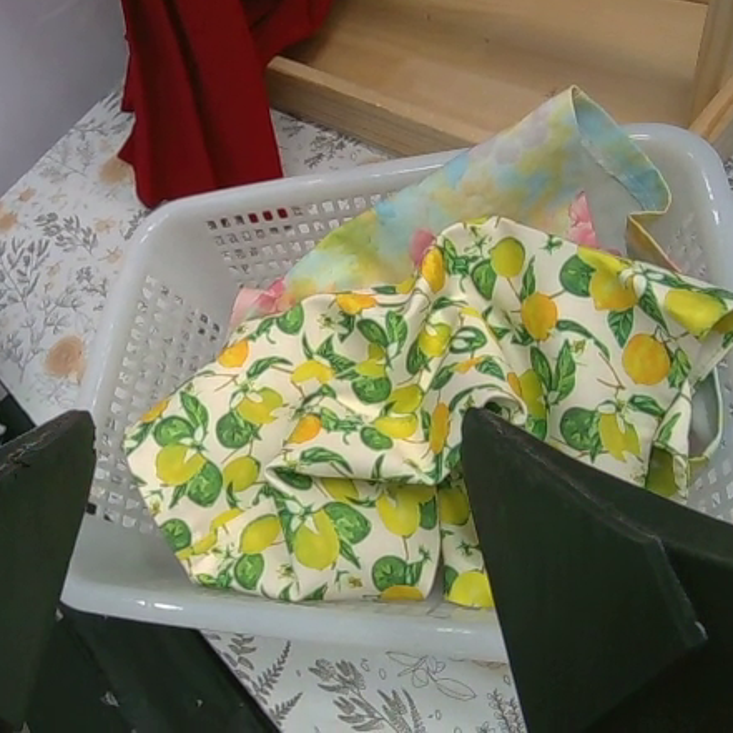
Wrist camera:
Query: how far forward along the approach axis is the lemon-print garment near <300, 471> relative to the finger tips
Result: Estimated 7.0 cm.
